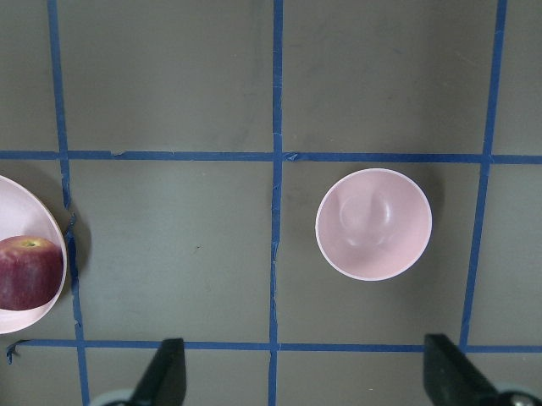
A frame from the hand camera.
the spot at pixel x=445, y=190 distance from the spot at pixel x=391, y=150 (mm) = 77
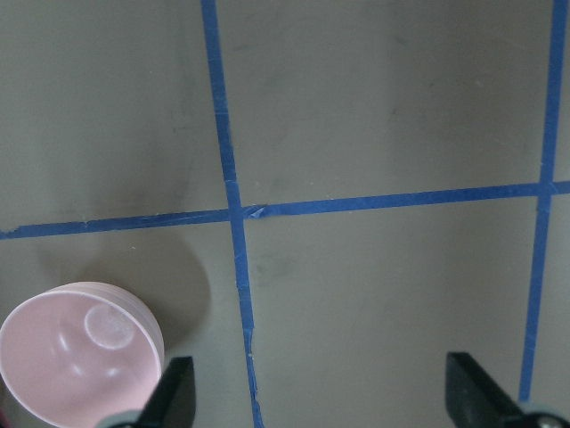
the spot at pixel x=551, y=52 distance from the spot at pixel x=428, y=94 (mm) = 86
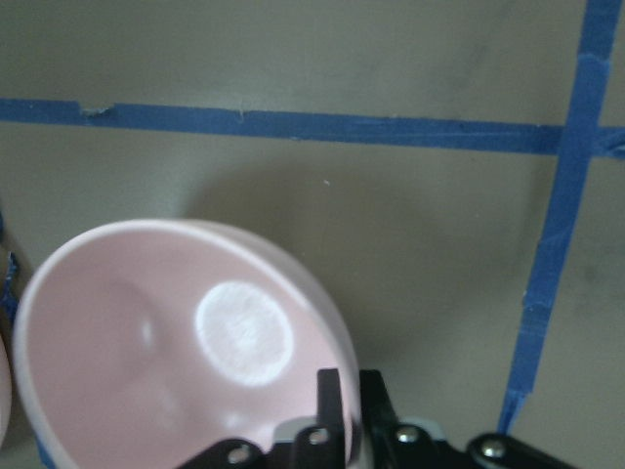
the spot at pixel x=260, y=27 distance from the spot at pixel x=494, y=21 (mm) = 78
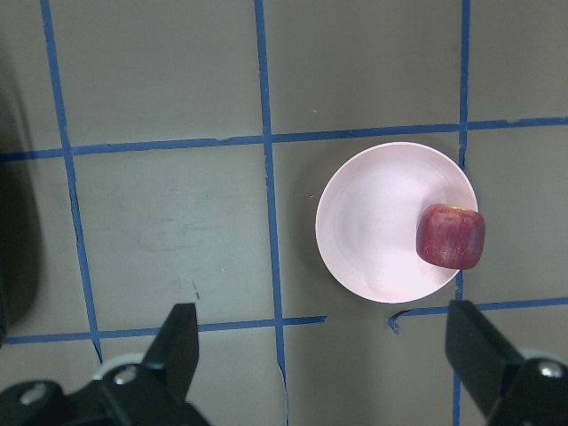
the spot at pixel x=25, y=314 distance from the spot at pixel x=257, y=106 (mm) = 392
